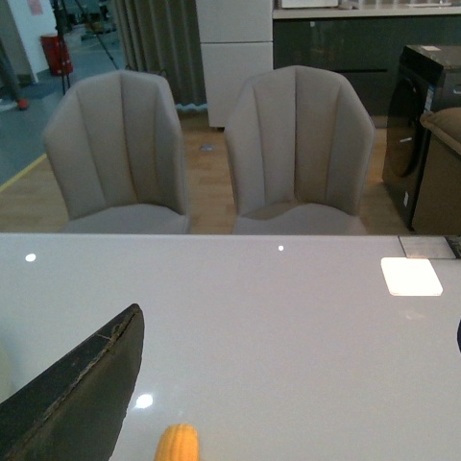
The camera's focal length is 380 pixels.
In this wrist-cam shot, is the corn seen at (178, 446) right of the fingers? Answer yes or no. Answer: no
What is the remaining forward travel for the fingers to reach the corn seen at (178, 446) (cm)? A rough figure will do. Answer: 14
